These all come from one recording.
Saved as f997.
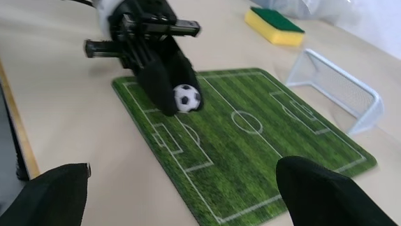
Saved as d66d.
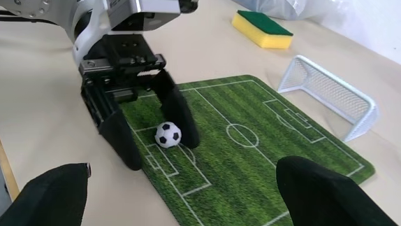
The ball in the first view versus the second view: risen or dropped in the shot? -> Risen
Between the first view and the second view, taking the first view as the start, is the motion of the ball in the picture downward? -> Yes
